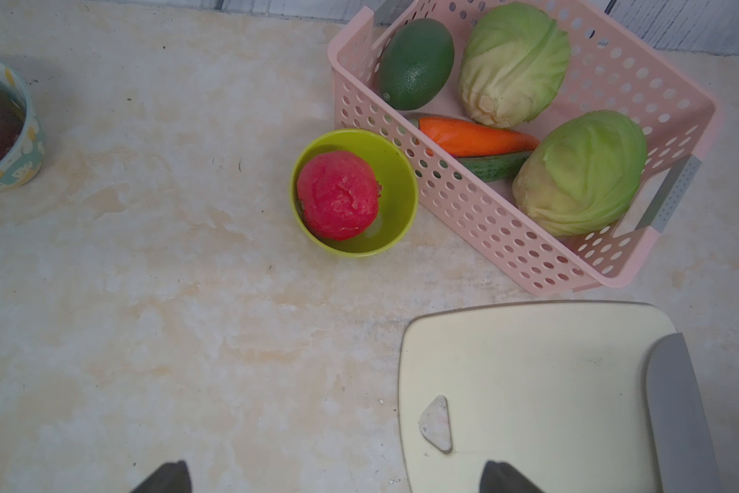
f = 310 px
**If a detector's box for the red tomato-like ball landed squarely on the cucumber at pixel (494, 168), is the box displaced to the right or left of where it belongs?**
right

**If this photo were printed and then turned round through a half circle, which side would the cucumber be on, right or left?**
left

